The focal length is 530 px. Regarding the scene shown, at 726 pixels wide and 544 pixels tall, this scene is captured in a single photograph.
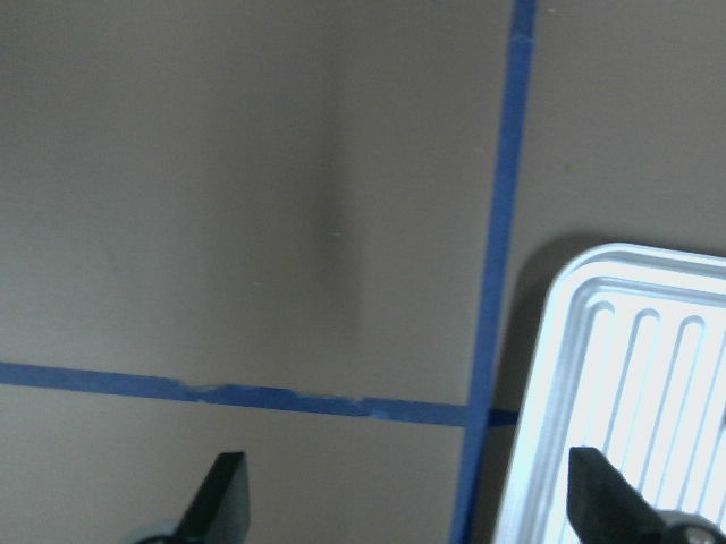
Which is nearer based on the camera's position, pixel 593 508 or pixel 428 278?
pixel 593 508

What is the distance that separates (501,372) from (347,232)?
3.62 inches

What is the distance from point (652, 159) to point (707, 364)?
93 mm

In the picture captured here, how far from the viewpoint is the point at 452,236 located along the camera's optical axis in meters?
0.228

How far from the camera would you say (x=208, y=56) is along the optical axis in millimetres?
221

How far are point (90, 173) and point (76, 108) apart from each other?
1.10 inches

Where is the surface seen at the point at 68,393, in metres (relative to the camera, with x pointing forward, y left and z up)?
(0.239, 0.134, -0.055)

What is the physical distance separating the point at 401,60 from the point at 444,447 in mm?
170

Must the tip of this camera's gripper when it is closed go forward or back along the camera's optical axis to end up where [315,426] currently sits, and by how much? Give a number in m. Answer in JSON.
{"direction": "forward", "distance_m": 0.078}

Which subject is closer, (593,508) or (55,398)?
(593,508)

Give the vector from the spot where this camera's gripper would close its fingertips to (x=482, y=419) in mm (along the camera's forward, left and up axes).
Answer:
(77, -41, -9)

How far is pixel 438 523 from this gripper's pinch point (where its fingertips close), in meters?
0.103

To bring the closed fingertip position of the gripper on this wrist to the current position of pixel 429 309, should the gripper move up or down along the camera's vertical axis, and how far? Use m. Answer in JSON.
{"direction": "up", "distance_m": 0.041}

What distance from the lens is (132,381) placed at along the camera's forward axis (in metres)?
0.237

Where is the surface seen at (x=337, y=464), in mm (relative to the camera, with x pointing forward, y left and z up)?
(240, 13, -87)

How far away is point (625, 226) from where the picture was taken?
0.742 feet

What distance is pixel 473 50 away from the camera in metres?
0.219

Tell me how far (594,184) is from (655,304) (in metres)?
0.059

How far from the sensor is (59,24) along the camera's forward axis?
8.66 inches

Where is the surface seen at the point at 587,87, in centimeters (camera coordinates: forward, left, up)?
(22.0, -9.2, 7.7)

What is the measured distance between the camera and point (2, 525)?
247 millimetres

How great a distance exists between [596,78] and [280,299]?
0.163 m

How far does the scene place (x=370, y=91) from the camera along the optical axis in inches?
8.71

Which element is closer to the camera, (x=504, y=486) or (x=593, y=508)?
(x=593, y=508)

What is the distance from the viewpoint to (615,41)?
21.8 centimetres
